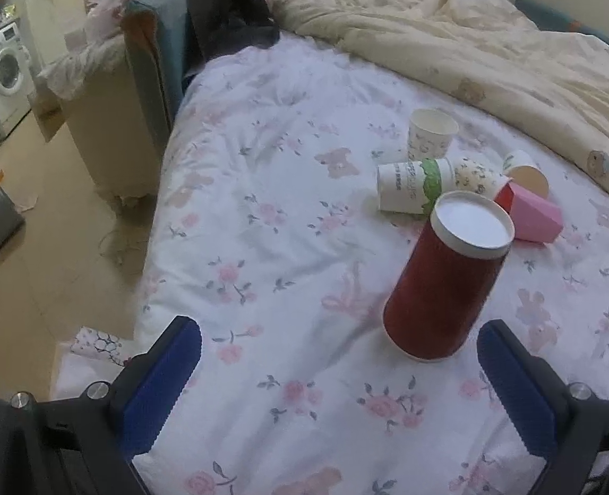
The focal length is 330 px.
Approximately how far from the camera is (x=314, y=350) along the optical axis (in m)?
0.27

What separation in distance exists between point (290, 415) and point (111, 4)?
991 millimetres

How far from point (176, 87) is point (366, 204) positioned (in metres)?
0.41

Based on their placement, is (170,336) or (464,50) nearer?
(170,336)

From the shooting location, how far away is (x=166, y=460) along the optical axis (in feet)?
0.58

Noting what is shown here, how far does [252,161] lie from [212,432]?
1.086 ft

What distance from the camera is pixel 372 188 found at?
0.40 m

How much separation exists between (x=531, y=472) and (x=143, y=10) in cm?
73.7

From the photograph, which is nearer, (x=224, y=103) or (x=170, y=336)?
(x=170, y=336)

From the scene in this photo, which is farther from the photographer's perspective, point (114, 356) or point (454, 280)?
point (114, 356)

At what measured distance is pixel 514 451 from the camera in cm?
18.5

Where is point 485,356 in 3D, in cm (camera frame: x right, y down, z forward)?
(6.2, 3.9, 9.8)

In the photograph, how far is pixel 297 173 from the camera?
0.41 m

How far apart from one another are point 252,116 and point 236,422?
1.464ft

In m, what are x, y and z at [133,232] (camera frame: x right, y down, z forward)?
(-0.568, -0.040, 0.978)

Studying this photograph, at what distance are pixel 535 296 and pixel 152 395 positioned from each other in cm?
36.5

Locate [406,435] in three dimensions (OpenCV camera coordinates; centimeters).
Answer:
(7.4, 14.5, 21.0)

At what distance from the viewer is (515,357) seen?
0.08 metres

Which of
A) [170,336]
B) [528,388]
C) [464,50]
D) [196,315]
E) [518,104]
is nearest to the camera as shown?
[528,388]

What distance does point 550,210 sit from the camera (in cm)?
31.2

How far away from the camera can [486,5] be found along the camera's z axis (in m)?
0.84

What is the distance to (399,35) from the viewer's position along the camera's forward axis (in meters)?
0.61

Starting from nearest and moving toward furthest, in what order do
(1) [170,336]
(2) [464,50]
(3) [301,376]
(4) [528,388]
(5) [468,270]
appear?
(4) [528,388]
(1) [170,336]
(5) [468,270]
(3) [301,376]
(2) [464,50]
